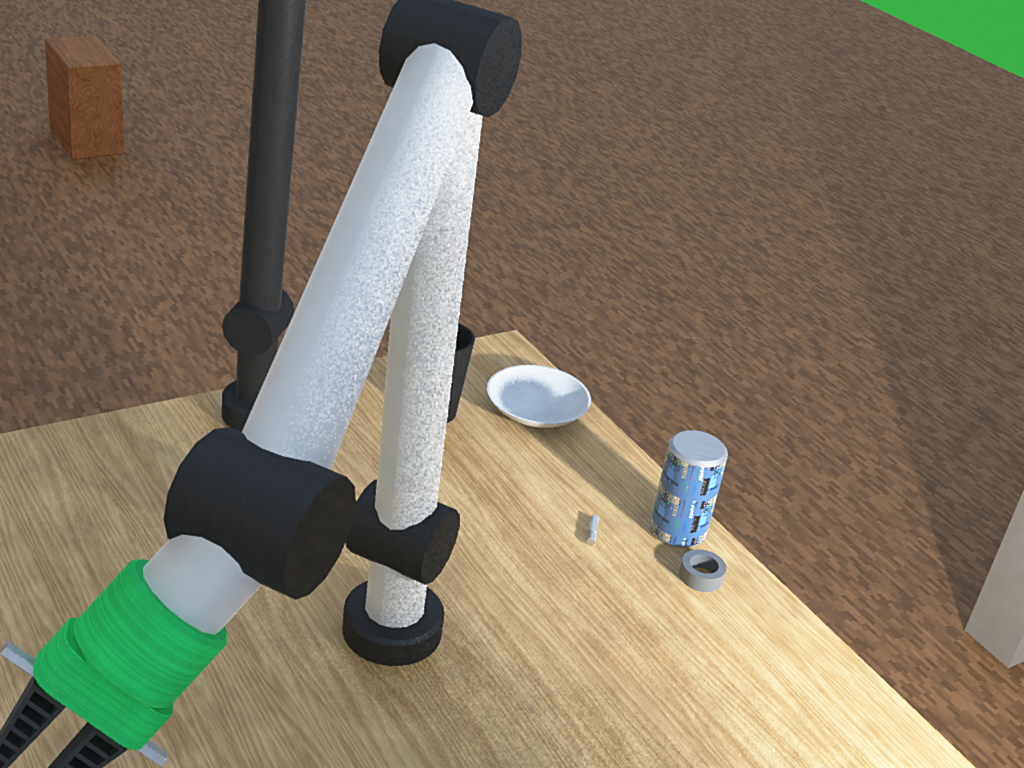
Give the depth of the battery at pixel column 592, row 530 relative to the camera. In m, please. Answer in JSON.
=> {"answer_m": 1.52}
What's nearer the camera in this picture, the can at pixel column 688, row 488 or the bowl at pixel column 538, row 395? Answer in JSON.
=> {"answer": "can"}
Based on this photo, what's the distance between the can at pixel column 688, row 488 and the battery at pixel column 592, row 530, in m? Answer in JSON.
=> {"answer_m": 0.12}
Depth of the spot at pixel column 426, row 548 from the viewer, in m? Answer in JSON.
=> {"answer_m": 1.24}
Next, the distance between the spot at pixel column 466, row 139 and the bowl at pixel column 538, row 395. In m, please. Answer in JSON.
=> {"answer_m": 0.74}
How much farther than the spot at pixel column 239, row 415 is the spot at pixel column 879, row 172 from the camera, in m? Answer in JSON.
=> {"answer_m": 3.35}
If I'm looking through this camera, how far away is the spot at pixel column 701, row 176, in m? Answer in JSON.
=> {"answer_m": 4.70}
